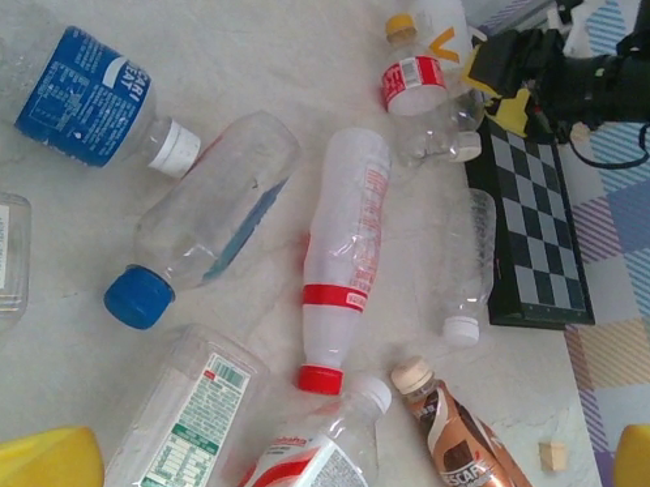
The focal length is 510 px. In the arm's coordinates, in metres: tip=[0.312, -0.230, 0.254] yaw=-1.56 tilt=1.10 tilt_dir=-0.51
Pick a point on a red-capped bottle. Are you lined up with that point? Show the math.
Red-capped bottle: at (345, 252)
Going straight down, the gripper lands at: (21, 479)
Gap right in the image ≈ 0.160 m
Gap up in the image ≈ 0.153 m
Image right, in the arm's axes = (cos(yaw), sin(yaw)) = (cos(-1.56), sin(-1.56)) = (0.011, -1.000)
Image up, in the arm's axes = (-sin(yaw), cos(yaw)) = (1.000, 0.011)
Move = gap right × image right + gap up × image up = 0.160 × (0.011, -1.000) + 0.153 × (1.000, 0.011) = (0.155, -0.158) m
Target = tip + move = (0.312, -0.230) + (0.155, -0.158) = (0.467, -0.388) m
Distance to move = √(0.155² + (-0.158)²) = 0.221 m
Lined up (within 0.02 m)? 0.221 ≥ 0.02, so no
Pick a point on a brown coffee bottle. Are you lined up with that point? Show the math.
Brown coffee bottle: at (471, 461)
Going straight down, the gripper lands at: (21, 479)
Gap right in the image ≈ 0.302 m
Gap up in the image ≈ 0.016 m
Image right, in the arm's axes = (cos(yaw), sin(yaw)) = (cos(-1.56), sin(-1.56)) = (0.011, -1.000)
Image up, in the arm's axes = (-sin(yaw), cos(yaw)) = (1.000, 0.011)
Move = gap right × image right + gap up × image up = 0.302 × (0.011, -1.000) + 0.016 × (1.000, 0.011) = (0.019, -0.302) m
Target = tip + move = (0.312, -0.230) + (0.019, -0.302) = (0.331, -0.532) m
Distance to move = √(0.019² + (-0.302)²) = 0.303 m
Lined up (within 0.02 m)? 0.303 ≥ 0.02, so no
